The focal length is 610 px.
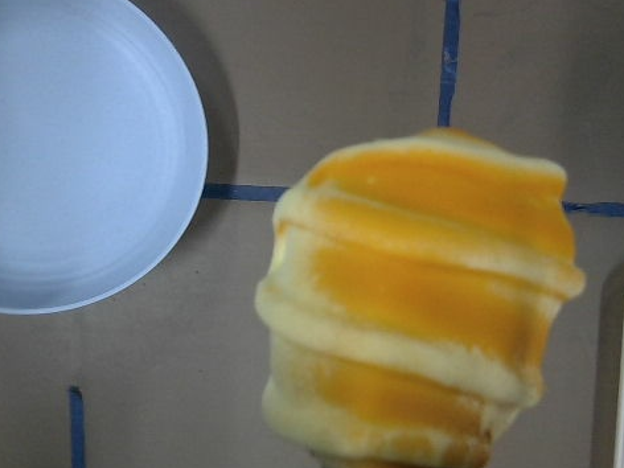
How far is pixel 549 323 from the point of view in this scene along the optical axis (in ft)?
0.44

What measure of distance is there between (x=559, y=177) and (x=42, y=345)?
39.6 cm

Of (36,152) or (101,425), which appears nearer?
(36,152)

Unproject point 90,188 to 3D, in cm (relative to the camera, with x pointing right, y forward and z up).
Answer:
(-14.6, 41.1, 3.0)

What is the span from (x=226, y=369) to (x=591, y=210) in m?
0.27

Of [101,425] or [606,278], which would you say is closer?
[606,278]

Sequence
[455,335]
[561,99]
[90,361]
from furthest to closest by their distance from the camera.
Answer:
1. [90,361]
2. [561,99]
3. [455,335]

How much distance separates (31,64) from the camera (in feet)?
1.31

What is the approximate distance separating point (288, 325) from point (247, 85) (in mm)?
295

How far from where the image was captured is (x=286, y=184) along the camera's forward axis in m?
0.41

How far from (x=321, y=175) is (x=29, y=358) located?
0.37 metres

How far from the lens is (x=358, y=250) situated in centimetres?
13.0

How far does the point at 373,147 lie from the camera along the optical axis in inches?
5.45

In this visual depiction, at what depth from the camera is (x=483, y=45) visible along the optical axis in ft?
1.28

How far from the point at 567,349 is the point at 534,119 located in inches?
6.27

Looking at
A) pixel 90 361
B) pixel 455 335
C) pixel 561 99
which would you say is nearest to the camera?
pixel 455 335

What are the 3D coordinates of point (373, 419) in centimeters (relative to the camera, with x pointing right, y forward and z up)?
(1.2, 12.3, -3.7)

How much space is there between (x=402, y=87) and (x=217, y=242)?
0.16 m

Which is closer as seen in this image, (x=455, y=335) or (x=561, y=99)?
(x=455, y=335)

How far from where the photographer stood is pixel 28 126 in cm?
40.6

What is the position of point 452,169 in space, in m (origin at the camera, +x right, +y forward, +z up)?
(0.031, 0.134, 0.014)

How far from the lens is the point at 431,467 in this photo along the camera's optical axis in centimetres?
12.5

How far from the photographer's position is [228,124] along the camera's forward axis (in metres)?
0.41
